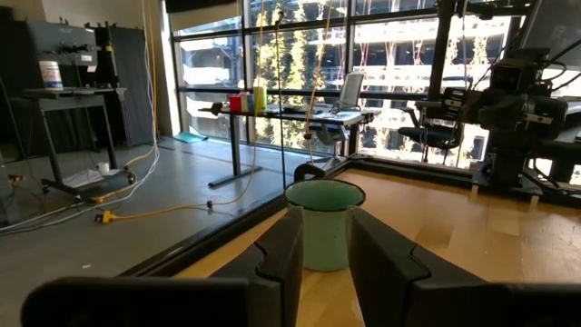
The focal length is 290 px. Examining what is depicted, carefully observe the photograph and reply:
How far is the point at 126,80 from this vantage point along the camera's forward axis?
399.2cm

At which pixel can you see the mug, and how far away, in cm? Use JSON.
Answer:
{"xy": [324, 222], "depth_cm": 36.3}

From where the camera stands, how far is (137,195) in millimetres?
2805

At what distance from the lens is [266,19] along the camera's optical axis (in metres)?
3.675

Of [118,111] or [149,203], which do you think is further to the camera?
[118,111]

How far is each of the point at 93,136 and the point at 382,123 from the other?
3.475 metres

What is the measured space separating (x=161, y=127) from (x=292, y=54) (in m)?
2.611

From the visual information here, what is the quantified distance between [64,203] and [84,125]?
1379 millimetres

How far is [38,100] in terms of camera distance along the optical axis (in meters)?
2.354

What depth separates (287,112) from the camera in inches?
95.13

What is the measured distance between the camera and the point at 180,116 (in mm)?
4864

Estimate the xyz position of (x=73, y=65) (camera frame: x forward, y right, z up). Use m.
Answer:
(2.710, -2.053, 0.939)

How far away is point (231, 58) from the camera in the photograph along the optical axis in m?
4.115

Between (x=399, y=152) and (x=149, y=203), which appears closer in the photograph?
(x=149, y=203)

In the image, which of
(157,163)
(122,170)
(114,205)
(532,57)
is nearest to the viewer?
(532,57)

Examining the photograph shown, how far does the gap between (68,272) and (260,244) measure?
218.7cm

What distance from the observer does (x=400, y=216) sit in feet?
1.790

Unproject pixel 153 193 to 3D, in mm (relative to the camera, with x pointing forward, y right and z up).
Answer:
(2859, -1362, -258)
